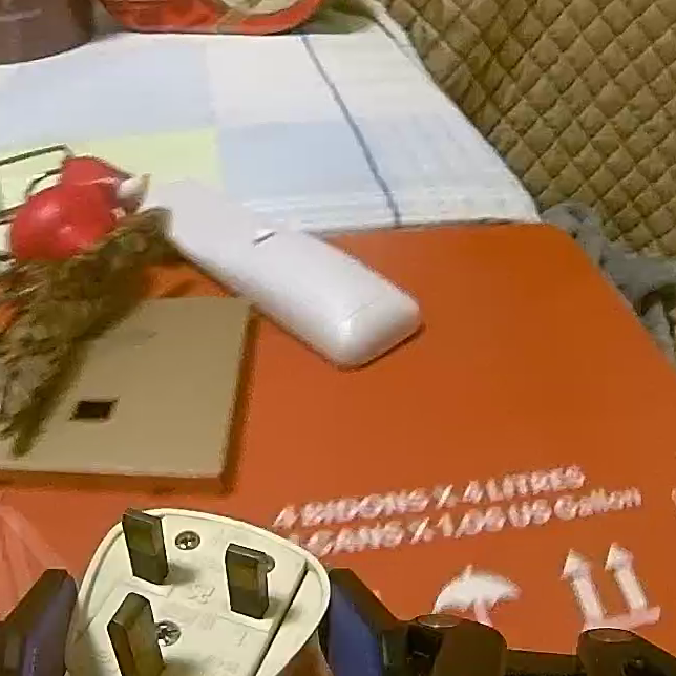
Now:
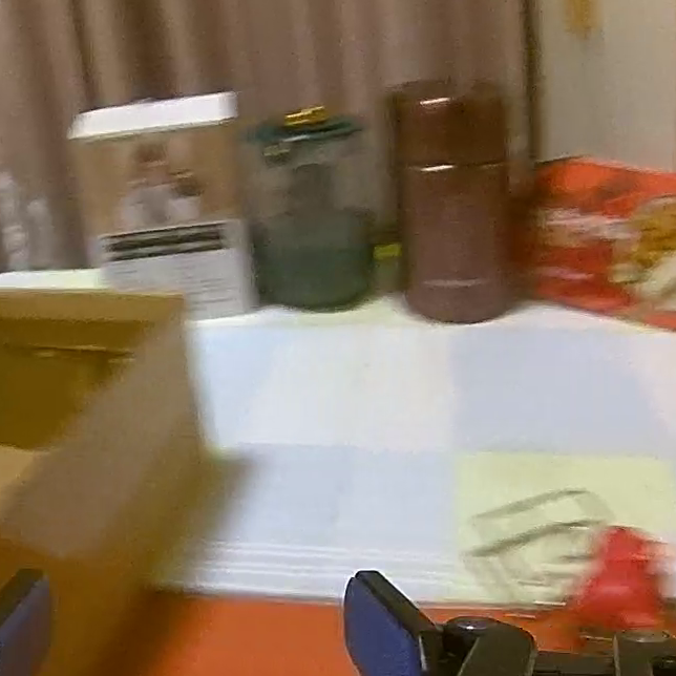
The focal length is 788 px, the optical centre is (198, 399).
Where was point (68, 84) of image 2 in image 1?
out of view
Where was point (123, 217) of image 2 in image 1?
out of view
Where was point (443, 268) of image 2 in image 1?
out of view
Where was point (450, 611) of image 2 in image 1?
out of view
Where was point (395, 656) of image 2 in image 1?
on the gripper
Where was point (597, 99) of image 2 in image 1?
out of view
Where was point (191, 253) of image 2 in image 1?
out of view
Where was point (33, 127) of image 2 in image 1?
out of view
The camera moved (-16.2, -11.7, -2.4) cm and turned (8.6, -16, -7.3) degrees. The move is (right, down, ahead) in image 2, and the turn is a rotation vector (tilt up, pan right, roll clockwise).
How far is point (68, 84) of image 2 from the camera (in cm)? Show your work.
Match in image 1: out of view, so can't triangulate
Depth ≈ 155.8 cm
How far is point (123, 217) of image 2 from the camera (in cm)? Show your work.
Match in image 1: out of view, so can't triangulate
Depth ≈ 66.2 cm
